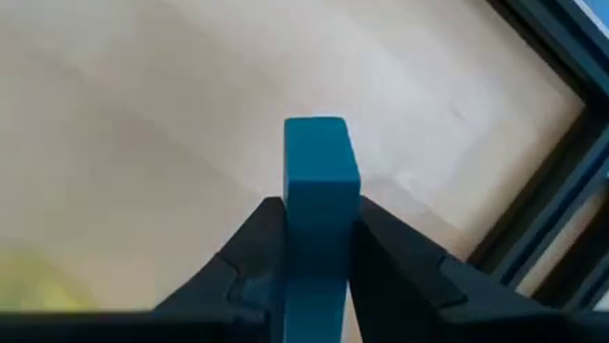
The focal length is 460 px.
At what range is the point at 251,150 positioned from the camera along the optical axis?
0.219 m

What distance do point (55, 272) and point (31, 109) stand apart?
0.253 feet

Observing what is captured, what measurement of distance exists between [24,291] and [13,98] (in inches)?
3.58

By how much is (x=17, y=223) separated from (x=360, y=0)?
0.190m

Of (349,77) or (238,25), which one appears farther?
(349,77)

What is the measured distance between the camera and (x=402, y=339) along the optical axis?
0.073 meters

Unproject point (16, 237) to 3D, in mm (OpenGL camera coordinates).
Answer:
(-132, -30, -197)

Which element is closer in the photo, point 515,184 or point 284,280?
point 284,280

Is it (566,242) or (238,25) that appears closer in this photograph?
(238,25)

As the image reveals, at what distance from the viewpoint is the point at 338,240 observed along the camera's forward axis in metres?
0.096

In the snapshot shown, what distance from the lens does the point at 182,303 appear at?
61 mm

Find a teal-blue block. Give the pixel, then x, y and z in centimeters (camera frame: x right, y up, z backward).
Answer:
(318, 233), at (0.3, -1.3, -9.5)

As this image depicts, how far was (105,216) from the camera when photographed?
20.6cm

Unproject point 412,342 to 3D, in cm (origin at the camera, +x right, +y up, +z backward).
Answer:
(1.6, -2.5, -7.0)

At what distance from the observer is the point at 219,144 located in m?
0.213

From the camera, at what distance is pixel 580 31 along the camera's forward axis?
9.40 inches

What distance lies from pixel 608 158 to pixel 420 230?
10.9cm

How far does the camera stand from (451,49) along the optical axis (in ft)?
0.772
